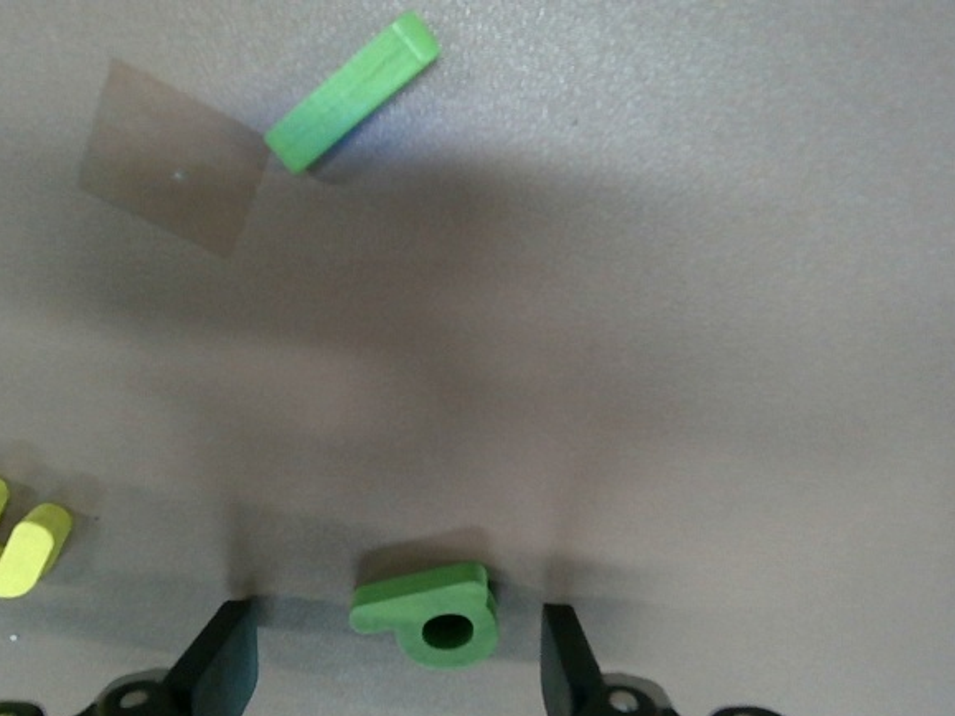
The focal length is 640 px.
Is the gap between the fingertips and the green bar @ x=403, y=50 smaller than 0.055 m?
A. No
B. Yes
A
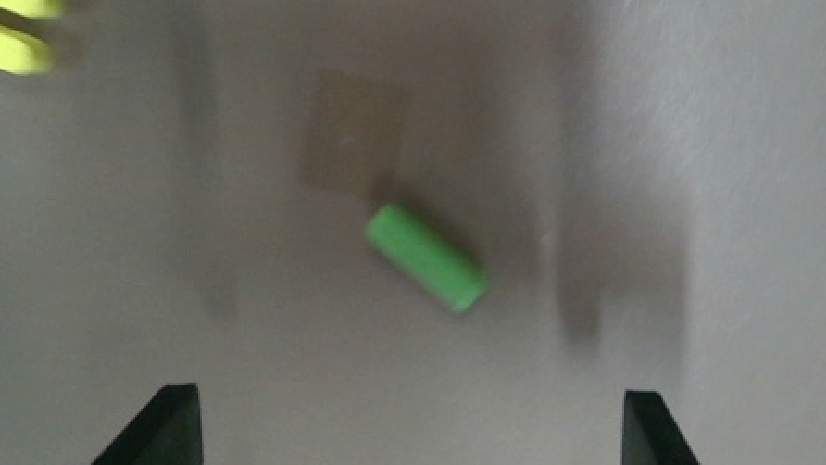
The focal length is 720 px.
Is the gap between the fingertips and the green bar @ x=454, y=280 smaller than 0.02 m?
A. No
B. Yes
A
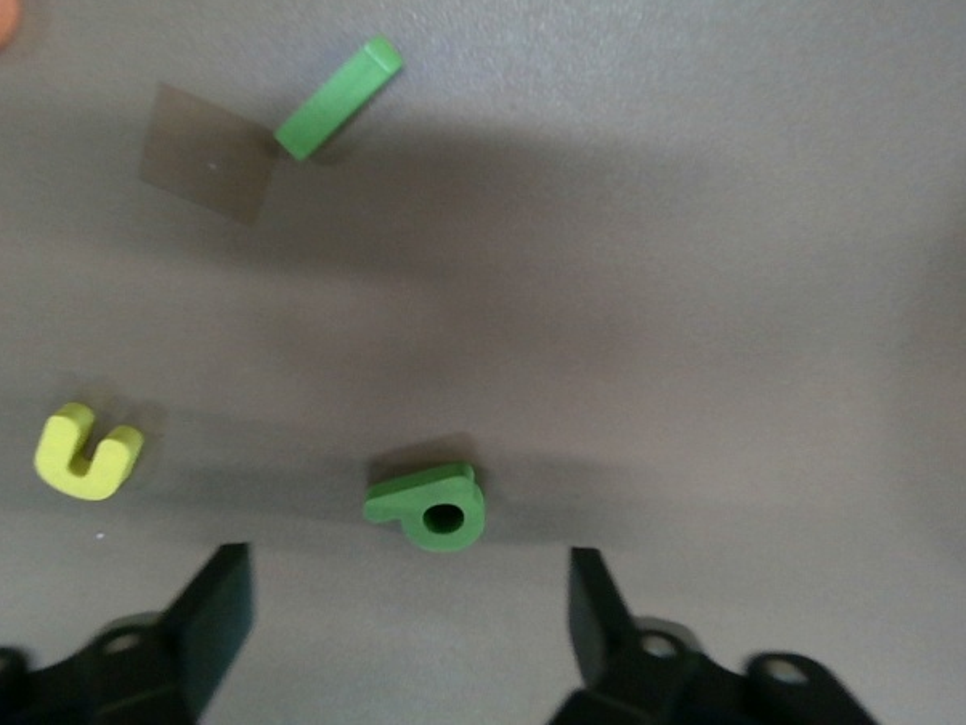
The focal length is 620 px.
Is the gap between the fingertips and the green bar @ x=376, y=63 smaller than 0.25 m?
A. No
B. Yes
B
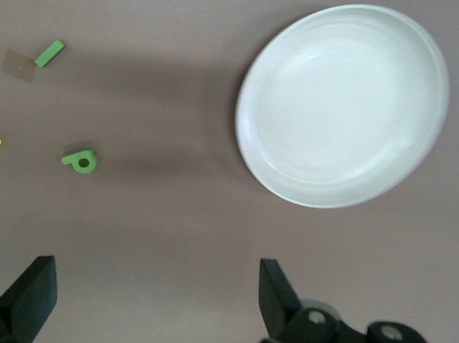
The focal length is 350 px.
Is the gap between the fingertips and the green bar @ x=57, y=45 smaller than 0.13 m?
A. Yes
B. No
B
